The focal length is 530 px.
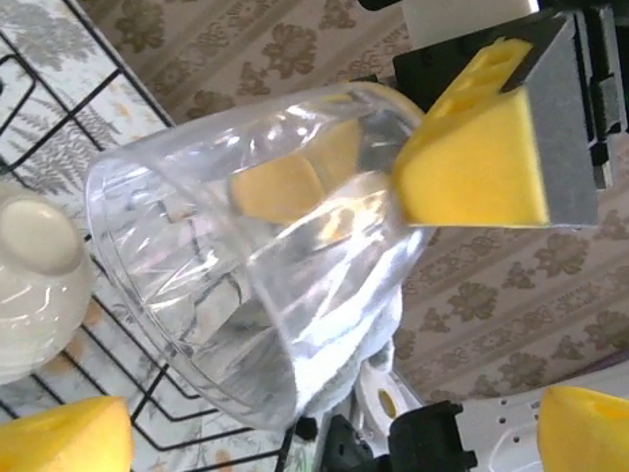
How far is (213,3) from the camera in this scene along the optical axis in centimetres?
63.6

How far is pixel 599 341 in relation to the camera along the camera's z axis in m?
0.74

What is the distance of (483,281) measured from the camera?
2.411 ft

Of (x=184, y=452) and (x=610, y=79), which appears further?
(x=184, y=452)

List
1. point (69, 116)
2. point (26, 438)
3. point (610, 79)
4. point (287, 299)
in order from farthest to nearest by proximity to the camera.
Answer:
point (69, 116) → point (610, 79) → point (287, 299) → point (26, 438)

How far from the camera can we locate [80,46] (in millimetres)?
564

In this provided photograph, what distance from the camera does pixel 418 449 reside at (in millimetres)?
445

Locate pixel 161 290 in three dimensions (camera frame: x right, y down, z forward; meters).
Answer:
(-0.037, 0.013, 0.127)

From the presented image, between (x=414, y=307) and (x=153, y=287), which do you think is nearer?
(x=153, y=287)

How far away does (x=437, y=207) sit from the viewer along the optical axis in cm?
12.4

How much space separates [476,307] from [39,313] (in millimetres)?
617

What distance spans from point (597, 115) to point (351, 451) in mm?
486

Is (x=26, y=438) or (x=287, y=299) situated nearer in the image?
(x=26, y=438)

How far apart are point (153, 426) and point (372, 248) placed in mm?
328

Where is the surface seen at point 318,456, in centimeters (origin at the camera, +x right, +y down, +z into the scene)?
(0.4, 22.0, 52.9)

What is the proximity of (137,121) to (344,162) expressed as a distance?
1.702ft

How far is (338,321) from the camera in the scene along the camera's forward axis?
10.8 cm

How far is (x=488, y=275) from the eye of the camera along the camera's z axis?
2.394 feet

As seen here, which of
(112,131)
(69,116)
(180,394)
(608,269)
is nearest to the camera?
(69,116)

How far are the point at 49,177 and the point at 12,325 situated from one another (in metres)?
0.21

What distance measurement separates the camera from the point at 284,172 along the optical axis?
0.10m

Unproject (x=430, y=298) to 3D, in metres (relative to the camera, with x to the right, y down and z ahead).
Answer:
(0.168, 0.089, 0.759)

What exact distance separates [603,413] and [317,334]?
50 mm
